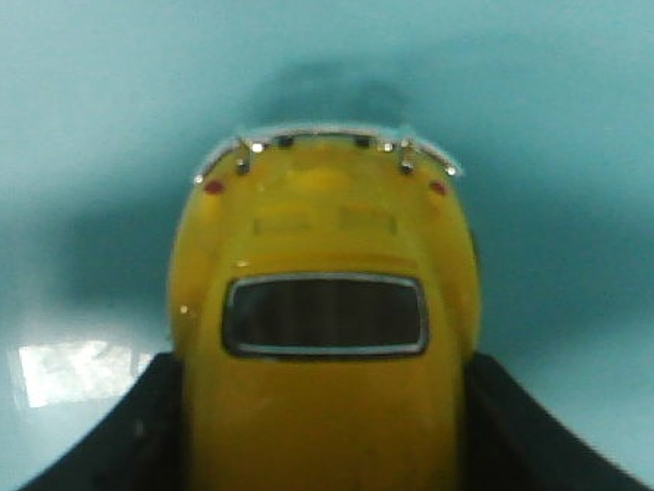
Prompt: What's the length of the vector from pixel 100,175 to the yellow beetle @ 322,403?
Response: Around 6.8 cm.

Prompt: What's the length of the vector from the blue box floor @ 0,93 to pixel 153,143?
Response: Around 2.8 cm.

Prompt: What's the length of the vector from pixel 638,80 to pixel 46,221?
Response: Around 11.2 cm.

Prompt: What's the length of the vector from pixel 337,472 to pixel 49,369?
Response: Around 7.4 cm.

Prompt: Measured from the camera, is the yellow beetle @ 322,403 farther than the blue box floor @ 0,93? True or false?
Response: False.

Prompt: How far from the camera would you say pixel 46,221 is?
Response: Around 13.5 cm.

